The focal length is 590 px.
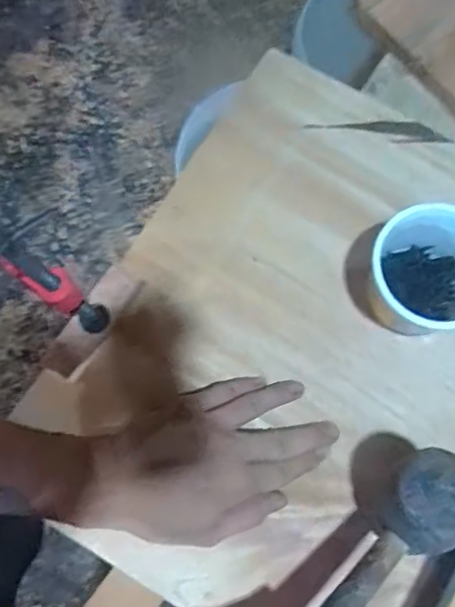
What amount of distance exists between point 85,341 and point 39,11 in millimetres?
1401

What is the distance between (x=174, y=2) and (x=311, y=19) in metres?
0.571

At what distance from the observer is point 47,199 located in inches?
57.39

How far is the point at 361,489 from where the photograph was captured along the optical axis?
1.496 ft

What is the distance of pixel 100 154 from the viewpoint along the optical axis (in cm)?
148.4

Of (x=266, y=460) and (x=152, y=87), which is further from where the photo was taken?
(x=152, y=87)

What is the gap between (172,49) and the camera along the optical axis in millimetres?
1582

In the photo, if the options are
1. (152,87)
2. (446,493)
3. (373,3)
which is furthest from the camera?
(152,87)

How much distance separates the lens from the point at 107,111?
150.2 cm

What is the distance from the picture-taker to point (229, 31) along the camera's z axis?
1.608 m

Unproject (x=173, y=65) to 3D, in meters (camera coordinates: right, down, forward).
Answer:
(-0.140, -0.619, 1.574)

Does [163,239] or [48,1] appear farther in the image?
[48,1]

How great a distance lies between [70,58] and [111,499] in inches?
54.86

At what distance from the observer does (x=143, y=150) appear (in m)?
1.480

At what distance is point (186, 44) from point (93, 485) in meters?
1.441

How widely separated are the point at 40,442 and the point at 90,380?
0.096 metres

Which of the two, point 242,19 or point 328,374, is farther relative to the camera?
point 242,19

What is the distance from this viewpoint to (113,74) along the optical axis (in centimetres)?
153.8

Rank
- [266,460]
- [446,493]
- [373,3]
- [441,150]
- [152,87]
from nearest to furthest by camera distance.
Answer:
[446,493], [266,460], [441,150], [373,3], [152,87]

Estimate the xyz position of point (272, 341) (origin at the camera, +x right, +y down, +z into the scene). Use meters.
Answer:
(0.038, 0.032, 0.489)

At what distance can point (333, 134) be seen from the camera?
0.537 m

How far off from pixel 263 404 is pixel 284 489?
2.65 inches

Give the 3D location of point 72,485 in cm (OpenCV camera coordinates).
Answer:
(-10.1, 11.9, 38.3)
